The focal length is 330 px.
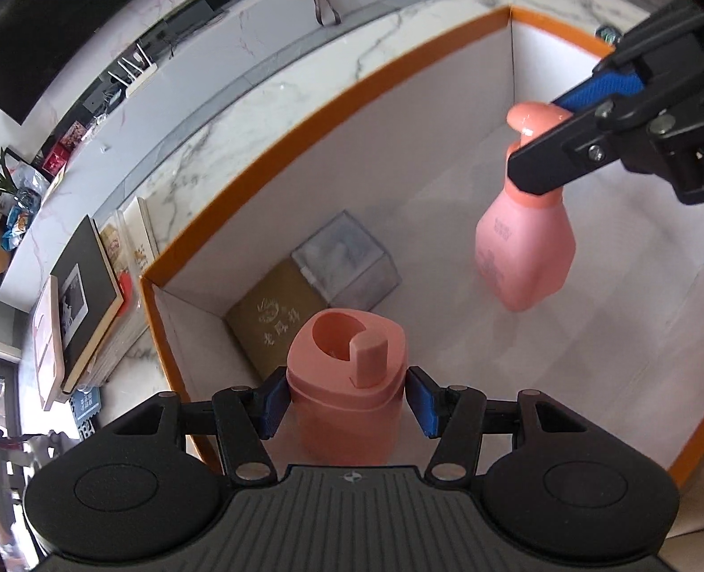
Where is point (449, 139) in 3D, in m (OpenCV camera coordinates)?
(0.073, -0.111, 0.227)

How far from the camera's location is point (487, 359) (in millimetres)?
190

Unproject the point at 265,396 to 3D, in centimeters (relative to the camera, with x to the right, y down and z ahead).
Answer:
(-2.9, 3.7, 10.5)

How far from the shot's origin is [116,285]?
281 millimetres

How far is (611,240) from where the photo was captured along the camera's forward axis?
186 millimetres

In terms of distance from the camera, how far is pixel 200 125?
1.236 meters

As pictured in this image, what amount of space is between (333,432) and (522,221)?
114 mm

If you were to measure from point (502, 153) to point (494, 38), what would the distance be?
0.097m

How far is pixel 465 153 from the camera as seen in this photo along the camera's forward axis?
24.8 cm

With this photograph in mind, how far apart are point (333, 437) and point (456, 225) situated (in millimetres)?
169

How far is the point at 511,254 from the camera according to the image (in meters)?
0.131

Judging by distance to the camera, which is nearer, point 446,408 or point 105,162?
point 446,408

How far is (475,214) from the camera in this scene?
0.228m

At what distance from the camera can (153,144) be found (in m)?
1.319

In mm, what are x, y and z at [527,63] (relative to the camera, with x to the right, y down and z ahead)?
(128, -165, 179)

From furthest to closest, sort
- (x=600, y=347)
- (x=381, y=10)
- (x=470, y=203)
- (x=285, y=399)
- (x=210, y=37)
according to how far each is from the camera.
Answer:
(x=381, y=10), (x=210, y=37), (x=470, y=203), (x=600, y=347), (x=285, y=399)

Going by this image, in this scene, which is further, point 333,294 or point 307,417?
point 333,294

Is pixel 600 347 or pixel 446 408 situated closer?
pixel 446 408

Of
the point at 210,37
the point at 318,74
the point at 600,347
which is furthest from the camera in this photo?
the point at 210,37

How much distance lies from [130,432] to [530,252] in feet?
0.508

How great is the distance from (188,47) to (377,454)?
1627 millimetres

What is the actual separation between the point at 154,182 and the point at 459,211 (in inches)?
16.48

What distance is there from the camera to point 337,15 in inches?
48.34
